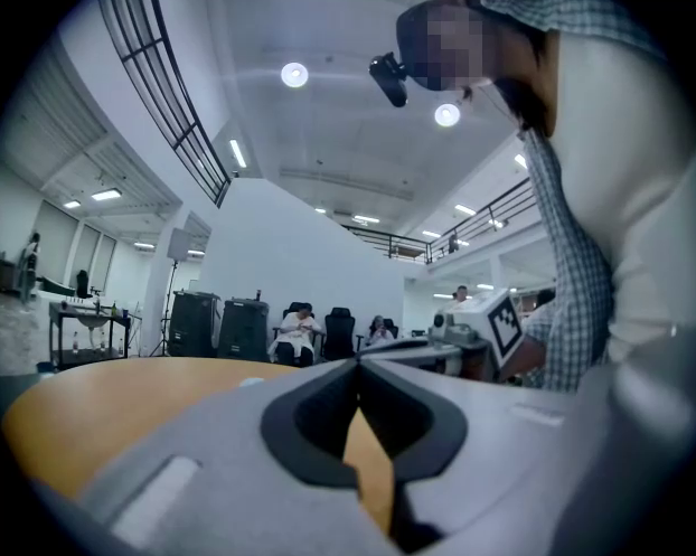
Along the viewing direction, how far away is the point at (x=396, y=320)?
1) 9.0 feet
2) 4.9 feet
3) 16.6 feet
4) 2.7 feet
1) 9.0 feet
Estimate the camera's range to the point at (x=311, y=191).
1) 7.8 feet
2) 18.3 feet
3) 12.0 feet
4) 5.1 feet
2) 18.3 feet
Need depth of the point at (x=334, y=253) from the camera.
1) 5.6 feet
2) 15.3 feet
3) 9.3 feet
3) 9.3 feet
